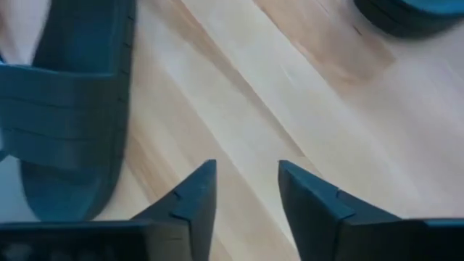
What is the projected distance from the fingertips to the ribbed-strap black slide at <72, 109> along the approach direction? 5.2 centimetres
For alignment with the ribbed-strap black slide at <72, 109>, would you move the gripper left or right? left
